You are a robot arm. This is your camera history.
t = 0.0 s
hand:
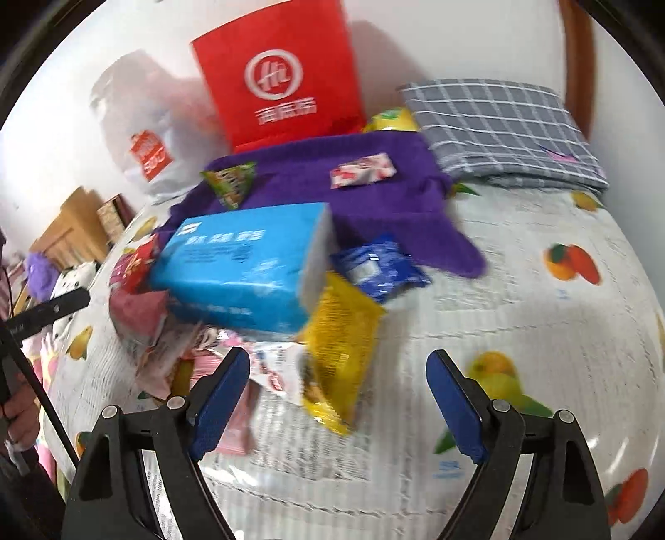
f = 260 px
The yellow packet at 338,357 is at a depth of 133mm.
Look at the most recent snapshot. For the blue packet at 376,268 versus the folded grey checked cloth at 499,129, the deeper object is the folded grey checked cloth.
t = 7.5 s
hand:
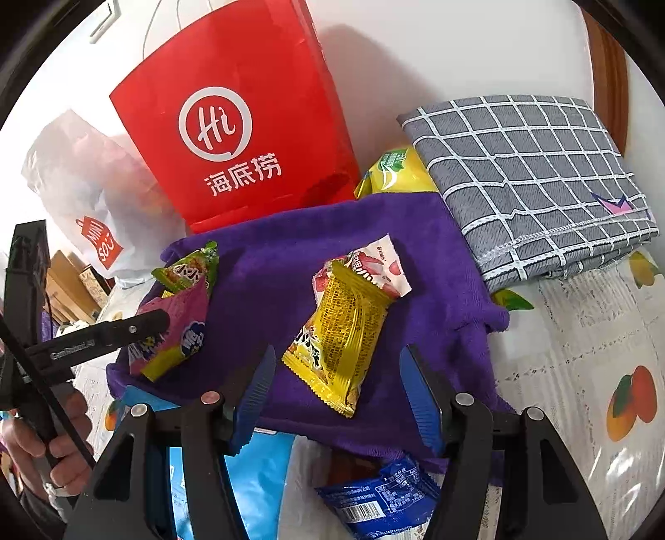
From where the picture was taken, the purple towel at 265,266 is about 267mm away.
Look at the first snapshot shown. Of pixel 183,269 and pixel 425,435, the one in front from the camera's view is pixel 425,435.
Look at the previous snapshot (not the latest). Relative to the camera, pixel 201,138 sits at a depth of 351mm.
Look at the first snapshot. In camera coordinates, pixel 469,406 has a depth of 69mm.
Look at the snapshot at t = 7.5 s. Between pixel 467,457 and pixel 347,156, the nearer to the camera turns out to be pixel 467,457.
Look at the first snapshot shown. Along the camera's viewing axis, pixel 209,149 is 374mm out.
